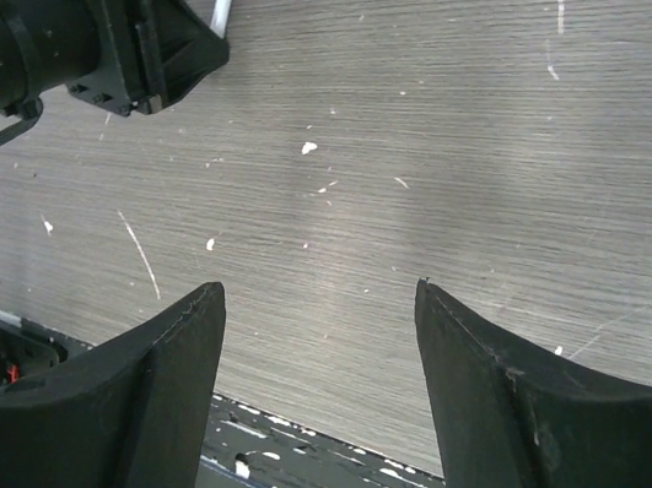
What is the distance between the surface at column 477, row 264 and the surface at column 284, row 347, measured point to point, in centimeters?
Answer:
14.4 cm
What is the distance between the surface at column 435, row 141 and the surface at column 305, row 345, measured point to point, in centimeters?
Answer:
15.8 cm
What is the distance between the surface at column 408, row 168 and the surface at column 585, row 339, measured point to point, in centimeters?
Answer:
12.9 cm
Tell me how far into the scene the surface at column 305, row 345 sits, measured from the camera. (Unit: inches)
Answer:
12.9 in
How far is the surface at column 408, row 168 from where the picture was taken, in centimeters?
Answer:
27.7 cm
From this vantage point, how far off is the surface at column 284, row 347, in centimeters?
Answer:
33.5 cm
